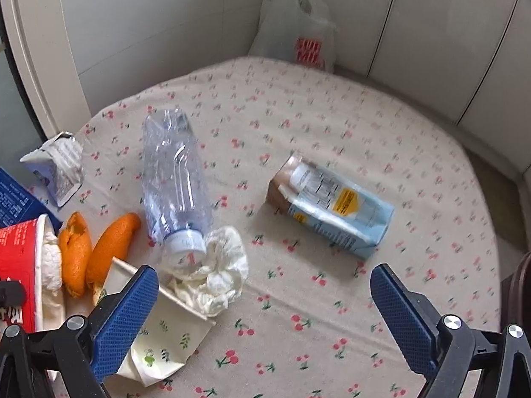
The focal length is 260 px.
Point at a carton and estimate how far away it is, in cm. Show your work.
Position in the image: (330, 207)
Edge pixels: (277, 172), (382, 237)
Size in pixels = √((382 − 277)² + (237 − 172)²) = 123 px
Physical size ≈ 11.8 cm
Distance = focal length × physical size / size in pixels = 260 × 11.8 / 123 = 24.9 cm
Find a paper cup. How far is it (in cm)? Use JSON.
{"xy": [155, 330], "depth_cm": 15.8}
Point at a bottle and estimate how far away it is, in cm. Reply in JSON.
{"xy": [177, 177], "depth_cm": 21.6}
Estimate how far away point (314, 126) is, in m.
0.357
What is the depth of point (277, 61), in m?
0.482
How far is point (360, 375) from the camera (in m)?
0.173
